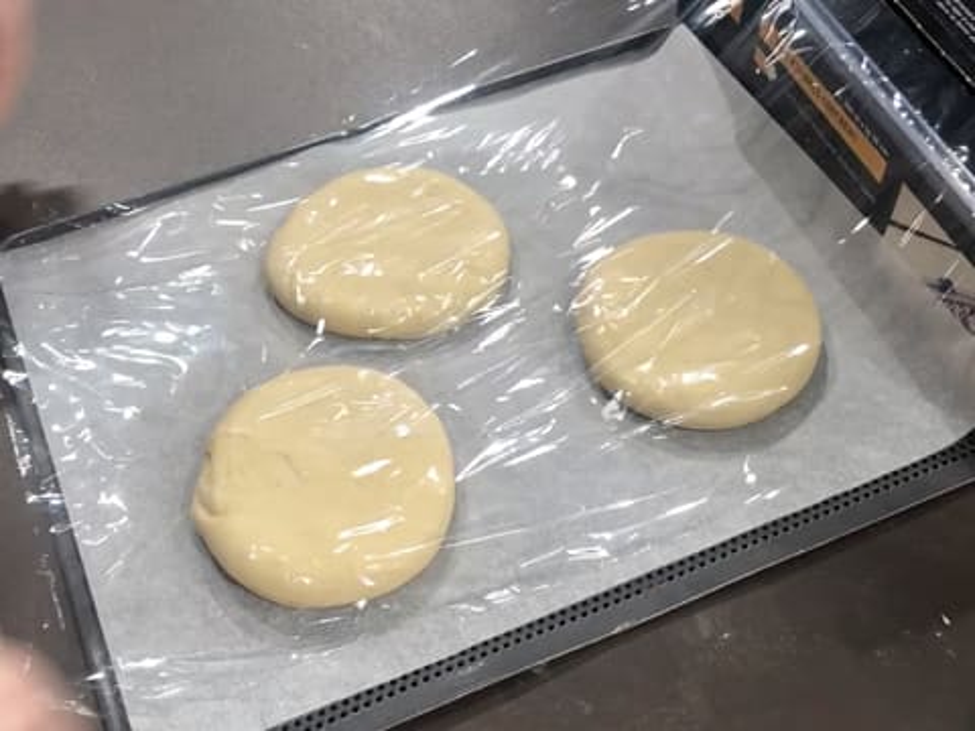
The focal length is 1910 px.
Camera-to-dough disc seen at (326, 488) range? 37.2 in
The spot at (770, 492) closer than 16 in to the lens? (Y/N) N
What distance is the spot at (84, 344) from the camera at? 40.1 in
What's the depth to the spot at (488, 80)? 44.5 in
how far away is the spot at (606, 222) from the camera in this shot 42.1 in
